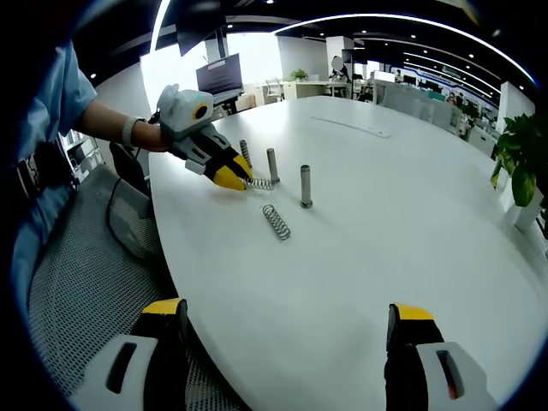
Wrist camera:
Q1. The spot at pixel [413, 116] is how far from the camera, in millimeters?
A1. The spot at pixel [413, 116] sits about 731 millimeters away.

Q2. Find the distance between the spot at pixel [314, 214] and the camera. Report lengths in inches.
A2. Around 9.3 inches.

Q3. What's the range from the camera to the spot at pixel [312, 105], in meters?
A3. Maybe 0.766 meters.

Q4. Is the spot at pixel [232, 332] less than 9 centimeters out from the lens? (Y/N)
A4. N

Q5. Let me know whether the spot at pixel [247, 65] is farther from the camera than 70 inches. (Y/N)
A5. Y

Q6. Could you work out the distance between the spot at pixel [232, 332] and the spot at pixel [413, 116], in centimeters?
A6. Estimated: 122.6 centimeters.

